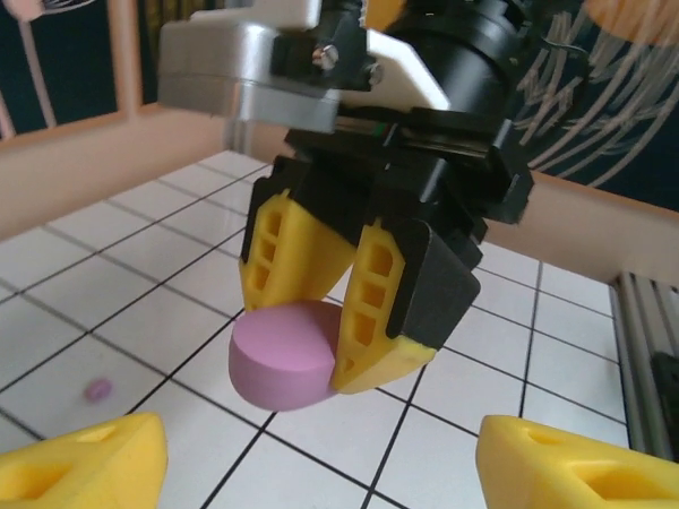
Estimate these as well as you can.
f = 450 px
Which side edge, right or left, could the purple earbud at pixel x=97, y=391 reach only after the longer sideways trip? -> right
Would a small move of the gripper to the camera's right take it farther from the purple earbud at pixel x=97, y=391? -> yes
